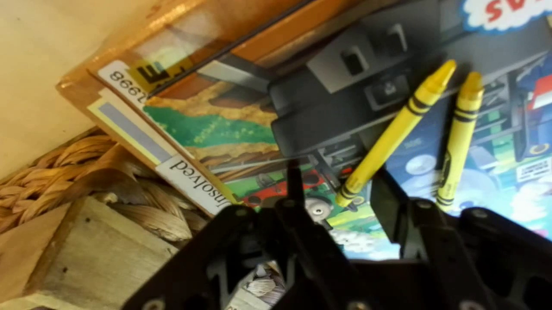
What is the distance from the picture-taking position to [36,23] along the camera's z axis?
170mm

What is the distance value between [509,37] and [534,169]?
8.7cm

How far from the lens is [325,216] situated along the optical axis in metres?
0.197

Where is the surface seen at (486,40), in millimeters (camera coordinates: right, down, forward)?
(77, -43, 117)

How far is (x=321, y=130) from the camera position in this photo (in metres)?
0.147

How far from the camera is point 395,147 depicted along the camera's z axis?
146 mm

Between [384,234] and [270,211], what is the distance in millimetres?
115

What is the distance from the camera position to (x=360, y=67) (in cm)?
12.4

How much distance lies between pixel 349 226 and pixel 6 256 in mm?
182

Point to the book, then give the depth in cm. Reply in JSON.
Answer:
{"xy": [242, 125], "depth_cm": 14.5}

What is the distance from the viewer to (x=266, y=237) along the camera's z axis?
0.117 metres

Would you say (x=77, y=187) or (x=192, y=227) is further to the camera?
(x=192, y=227)

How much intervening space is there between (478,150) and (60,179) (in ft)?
0.746

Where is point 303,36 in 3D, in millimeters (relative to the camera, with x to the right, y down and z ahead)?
(9, -44, 116)

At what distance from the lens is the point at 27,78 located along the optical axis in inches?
7.59

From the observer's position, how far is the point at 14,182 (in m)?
0.226

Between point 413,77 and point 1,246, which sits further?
point 1,246

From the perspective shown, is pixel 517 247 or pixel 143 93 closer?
pixel 517 247
